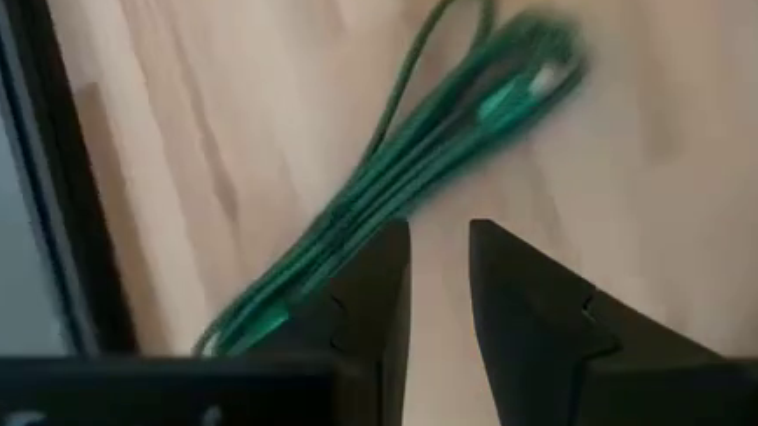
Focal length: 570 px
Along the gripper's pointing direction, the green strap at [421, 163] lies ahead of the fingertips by 3 inches.
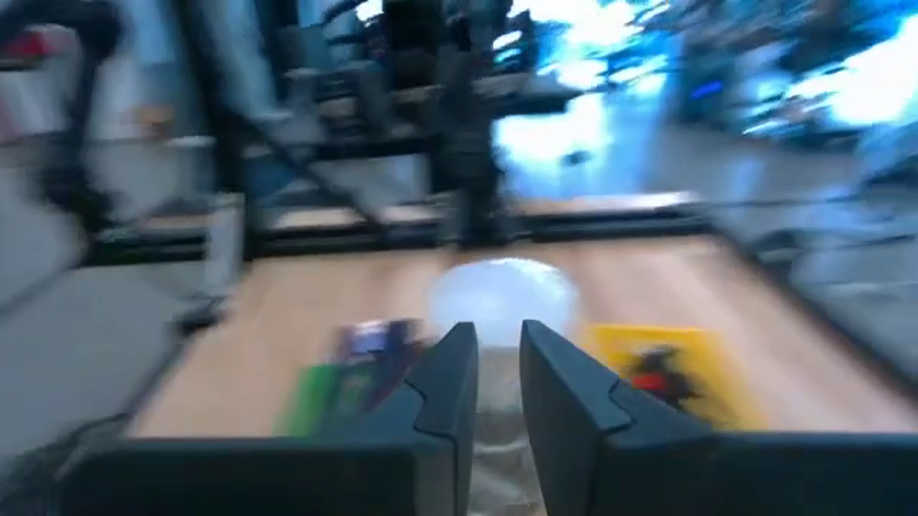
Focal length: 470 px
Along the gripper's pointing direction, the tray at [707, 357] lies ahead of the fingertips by 10 inches.
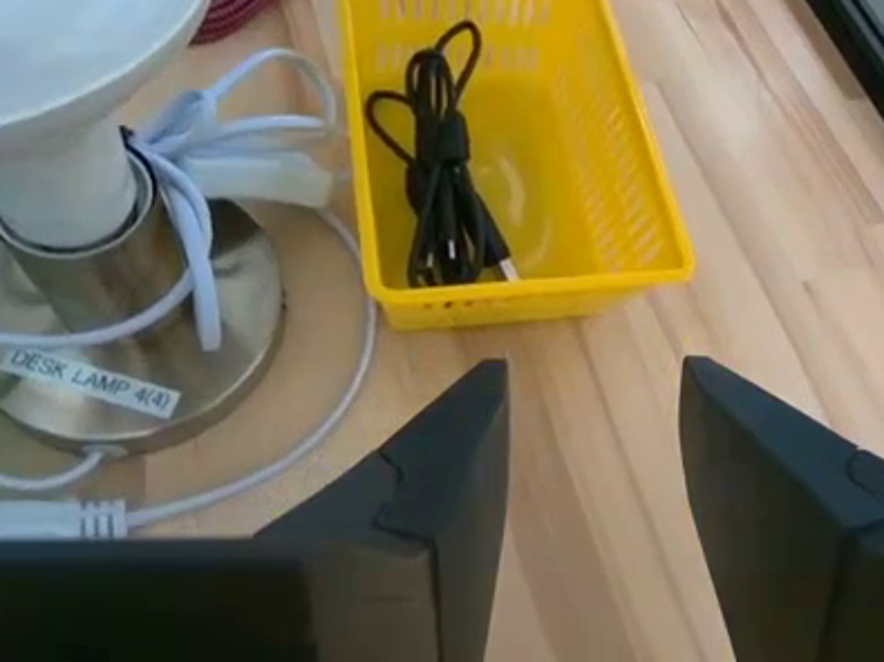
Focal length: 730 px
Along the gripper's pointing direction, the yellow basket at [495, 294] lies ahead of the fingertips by 5 inches.
